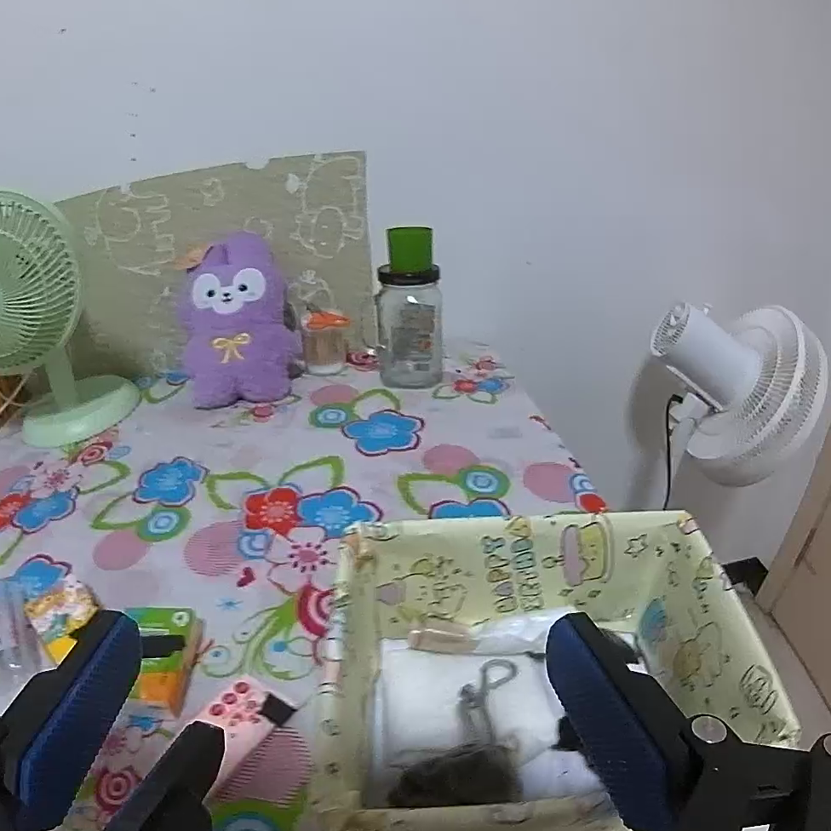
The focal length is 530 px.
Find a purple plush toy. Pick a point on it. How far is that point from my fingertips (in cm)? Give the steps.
Where the fingertips would meet: pixel (346, 616), depth ~ 12.9 cm
Purple plush toy: pixel (237, 332), depth ~ 59.0 cm
Ahead = object depth - fingertip depth = 59.0 - 12.9 = 46.1 cm
Right of the fingertips ~ -12.4 cm
Down from the fingertips ~ -19.9 cm
Straight-line distance = sqrt(ahead**2 + right**2 + down**2) = sqrt(46.1**2 + (-12.4)**2 + (-19.9)**2) = 51.7 cm
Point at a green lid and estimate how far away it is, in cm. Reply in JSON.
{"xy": [409, 250], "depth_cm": 53.8}
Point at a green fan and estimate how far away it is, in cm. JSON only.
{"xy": [7, 298], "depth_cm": 44.0}
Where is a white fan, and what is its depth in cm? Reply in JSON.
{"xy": [739, 392], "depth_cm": 57.8}
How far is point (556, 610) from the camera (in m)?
0.28
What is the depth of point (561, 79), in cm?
52.4
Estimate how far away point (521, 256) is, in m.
0.67
